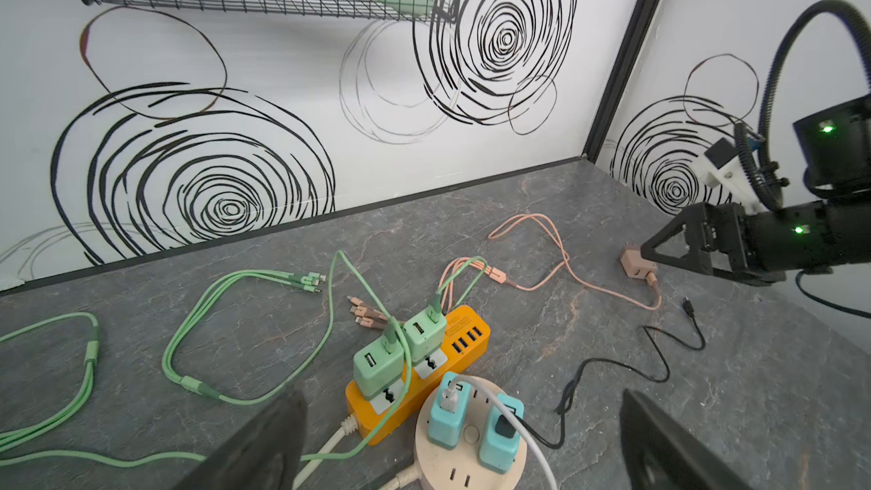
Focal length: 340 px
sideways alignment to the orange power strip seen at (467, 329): 0.4 inches right
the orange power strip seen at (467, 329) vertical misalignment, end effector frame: 7.6 inches down
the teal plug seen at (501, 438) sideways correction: 1.3 inches right
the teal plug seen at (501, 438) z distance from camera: 10.2 inches
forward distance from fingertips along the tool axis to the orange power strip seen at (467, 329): 8.8 inches
